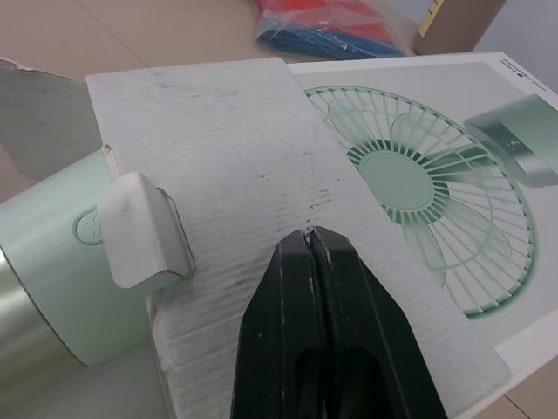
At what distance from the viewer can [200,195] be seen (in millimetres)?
107

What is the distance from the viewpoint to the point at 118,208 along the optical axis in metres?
0.086

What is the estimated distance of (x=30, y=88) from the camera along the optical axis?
0.131 metres

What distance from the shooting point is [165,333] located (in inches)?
3.20

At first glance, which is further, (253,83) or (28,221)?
(253,83)

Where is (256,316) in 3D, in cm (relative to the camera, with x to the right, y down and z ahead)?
(-0.4, 2.2, 6.9)

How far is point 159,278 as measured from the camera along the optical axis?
0.279 ft

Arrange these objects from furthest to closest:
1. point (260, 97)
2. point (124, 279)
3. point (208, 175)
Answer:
point (260, 97)
point (208, 175)
point (124, 279)

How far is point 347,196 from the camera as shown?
0.388 feet

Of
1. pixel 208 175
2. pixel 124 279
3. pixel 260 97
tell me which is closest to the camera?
pixel 124 279

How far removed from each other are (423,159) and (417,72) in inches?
2.80

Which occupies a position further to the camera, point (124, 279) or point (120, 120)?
point (120, 120)

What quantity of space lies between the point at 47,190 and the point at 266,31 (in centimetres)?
27.5

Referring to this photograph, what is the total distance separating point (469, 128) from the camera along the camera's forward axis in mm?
159

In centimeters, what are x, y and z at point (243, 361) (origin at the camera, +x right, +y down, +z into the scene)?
(-0.6, 2.8, 6.2)

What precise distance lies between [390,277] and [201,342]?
0.186 feet

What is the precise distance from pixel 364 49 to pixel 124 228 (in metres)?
0.333

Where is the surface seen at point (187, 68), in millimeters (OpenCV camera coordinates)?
(-38, -58, 141)

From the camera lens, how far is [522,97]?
0.190 metres

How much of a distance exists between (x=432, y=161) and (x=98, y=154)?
0.126m

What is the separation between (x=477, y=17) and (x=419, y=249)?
0.375 meters

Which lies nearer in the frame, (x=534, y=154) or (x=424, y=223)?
(x=424, y=223)

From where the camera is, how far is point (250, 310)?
7.2 cm
